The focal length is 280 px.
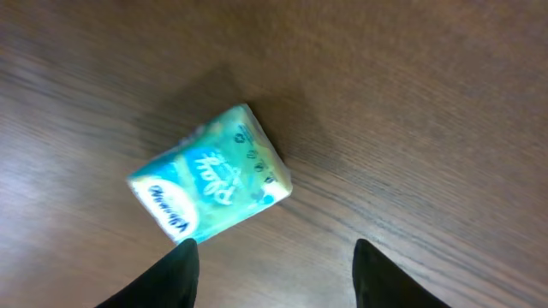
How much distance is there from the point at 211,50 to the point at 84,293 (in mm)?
206

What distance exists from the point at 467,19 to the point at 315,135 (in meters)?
0.095

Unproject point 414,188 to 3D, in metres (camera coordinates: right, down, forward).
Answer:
(0.087, 0.022, 0.169)

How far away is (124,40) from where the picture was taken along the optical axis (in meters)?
0.147

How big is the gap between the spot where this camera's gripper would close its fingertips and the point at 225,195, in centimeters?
5.1

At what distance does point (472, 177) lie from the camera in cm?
16.5

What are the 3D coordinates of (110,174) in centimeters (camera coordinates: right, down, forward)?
(-10.2, 1.4, 17.5)

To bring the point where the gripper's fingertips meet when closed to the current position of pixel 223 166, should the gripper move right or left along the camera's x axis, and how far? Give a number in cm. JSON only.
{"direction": "left", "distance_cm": 2.3}

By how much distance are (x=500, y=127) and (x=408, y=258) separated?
0.098 m

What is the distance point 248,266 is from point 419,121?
14.4 centimetres

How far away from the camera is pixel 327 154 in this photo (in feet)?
0.537

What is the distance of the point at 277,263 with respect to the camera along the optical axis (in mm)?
192

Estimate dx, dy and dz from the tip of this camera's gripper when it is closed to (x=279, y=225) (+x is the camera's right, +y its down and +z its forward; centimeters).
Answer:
(0.5, 1.2, 8.6)

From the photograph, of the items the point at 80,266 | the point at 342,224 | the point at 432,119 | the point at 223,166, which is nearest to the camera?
the point at 223,166

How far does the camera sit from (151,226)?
18.6cm

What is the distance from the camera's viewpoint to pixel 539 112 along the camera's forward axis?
0.494ft

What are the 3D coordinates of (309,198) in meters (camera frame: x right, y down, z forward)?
(0.024, 0.029, 0.174)

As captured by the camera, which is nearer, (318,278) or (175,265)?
(175,265)

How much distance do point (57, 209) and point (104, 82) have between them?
9.7cm

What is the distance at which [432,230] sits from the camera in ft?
0.583

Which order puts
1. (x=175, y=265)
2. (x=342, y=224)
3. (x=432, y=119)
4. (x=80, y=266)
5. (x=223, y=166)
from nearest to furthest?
(x=175, y=265), (x=223, y=166), (x=432, y=119), (x=342, y=224), (x=80, y=266)

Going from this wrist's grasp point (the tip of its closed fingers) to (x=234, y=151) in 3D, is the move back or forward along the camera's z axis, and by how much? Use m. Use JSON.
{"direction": "forward", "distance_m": 0.037}

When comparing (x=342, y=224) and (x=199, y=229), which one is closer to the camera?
(x=199, y=229)

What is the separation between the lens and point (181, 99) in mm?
156

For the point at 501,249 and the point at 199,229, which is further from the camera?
the point at 501,249

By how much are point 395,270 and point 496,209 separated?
148mm

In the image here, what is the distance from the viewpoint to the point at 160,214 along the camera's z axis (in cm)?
14.6
